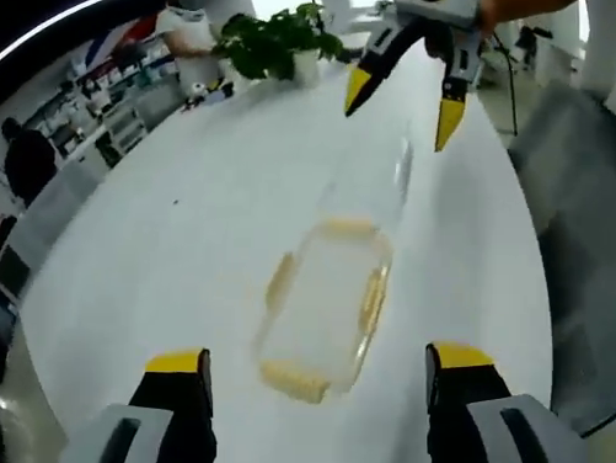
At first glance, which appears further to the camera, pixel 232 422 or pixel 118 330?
pixel 118 330

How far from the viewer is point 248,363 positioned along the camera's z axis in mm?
234

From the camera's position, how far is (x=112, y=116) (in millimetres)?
1952

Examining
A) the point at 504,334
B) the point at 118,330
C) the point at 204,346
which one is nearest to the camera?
the point at 504,334

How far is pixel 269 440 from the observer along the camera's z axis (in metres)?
0.179

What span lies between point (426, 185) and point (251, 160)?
1.060ft

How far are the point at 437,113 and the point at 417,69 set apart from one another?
1.236ft

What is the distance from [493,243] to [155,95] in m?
3.153

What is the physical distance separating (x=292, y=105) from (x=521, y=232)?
0.613 m

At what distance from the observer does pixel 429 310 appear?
0.742 ft

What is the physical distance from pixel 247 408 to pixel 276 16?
0.914 meters

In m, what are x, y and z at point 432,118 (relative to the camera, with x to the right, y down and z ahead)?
(0.253, -0.231, 0.455)

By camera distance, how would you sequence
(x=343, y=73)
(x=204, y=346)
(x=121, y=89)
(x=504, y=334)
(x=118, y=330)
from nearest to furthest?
1. (x=504, y=334)
2. (x=204, y=346)
3. (x=118, y=330)
4. (x=343, y=73)
5. (x=121, y=89)

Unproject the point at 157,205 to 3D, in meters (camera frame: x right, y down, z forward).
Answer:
(-0.314, -0.054, 0.479)

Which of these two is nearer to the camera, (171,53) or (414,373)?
(414,373)

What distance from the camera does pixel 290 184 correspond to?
40.6 centimetres

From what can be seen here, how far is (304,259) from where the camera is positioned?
30.5cm

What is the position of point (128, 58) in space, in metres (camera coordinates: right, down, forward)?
(-2.606, -2.438, 2.425)

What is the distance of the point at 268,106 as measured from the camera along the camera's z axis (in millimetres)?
686

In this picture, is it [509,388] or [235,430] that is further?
[235,430]

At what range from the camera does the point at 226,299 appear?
29.1 cm

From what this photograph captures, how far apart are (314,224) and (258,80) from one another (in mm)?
887

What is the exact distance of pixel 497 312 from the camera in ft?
0.657
